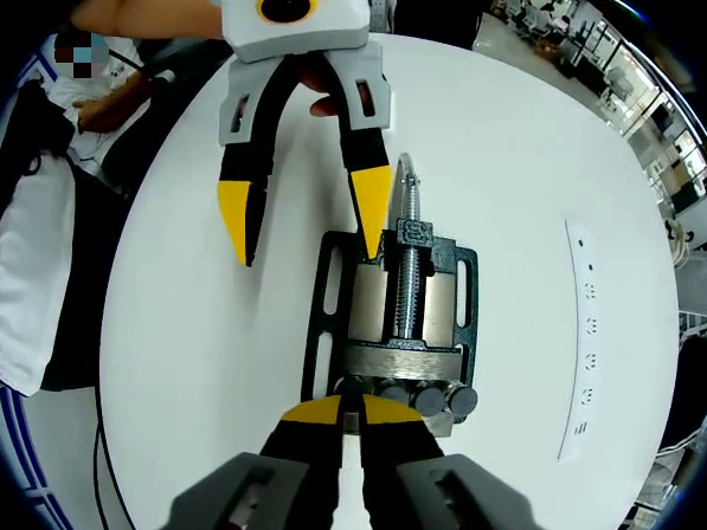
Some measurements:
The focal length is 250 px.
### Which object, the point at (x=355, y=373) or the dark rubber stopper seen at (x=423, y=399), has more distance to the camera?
The point at (x=355, y=373)

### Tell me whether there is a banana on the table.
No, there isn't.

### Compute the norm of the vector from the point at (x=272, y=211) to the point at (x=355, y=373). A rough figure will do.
Roughly 16 centimetres

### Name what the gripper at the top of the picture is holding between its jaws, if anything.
Nothing, its jaws are open.

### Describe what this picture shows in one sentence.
Two grippers with yellow-tipped fingers are over a white table with a dark metal vise, some small black round pieces and a white strip with markings on it.

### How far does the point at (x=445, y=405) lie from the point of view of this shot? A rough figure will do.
Roughly 12 centimetres

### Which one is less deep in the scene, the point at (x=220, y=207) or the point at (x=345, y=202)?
The point at (x=220, y=207)

